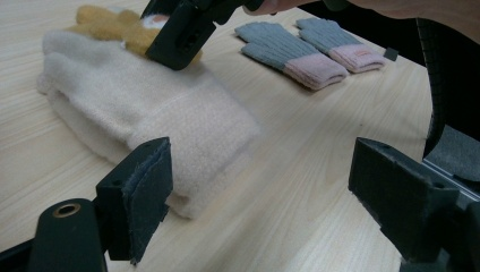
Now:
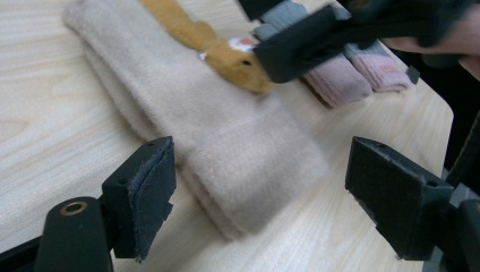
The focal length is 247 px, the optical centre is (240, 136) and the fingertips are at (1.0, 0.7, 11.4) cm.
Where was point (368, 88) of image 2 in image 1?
[342, 70]
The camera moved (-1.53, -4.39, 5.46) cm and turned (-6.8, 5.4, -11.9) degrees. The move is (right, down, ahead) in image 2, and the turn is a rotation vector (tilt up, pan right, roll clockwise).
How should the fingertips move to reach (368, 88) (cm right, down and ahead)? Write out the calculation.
In image 1: (342, 70)
Lens distortion: small
With the camera's turn undone = (342, 70) rotated by (6.8, -5.4, 11.9) degrees = (333, 61)
Disparity in x = 333 − 368 = -35 px
Pixels from centre = 333 − 240 = 93 px
Depth = (focal length × move right − pixels from centre × move ahead) / disparity = (247 × (-1.53) − 93 × 5.46) / (-35) = (-377.91 − 507.78) / (-35) = -885.69 / (-35) = 25.3 cm
Right of the camera ≈ 13.3 cm
Down from the camera ≈ -4.9 cm
Offset = (right, down, depth) − fingertips = (13.3, -4.9, 25.3) − (1.0, 0.7, 11.4) = (12.3, -5.6, 13.9) cm
Between the fingers? no
